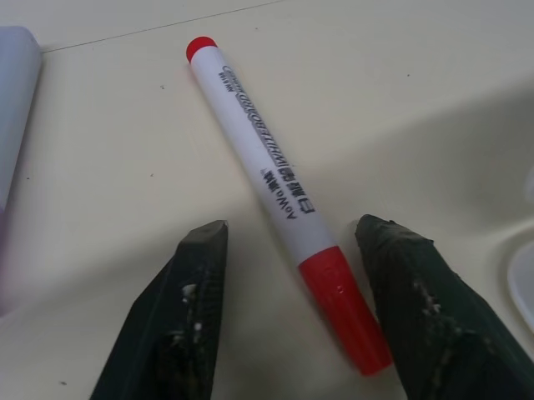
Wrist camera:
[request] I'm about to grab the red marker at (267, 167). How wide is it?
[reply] 1.3 centimetres
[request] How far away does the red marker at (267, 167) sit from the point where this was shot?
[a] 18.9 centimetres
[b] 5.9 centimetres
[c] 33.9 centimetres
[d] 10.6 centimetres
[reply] d
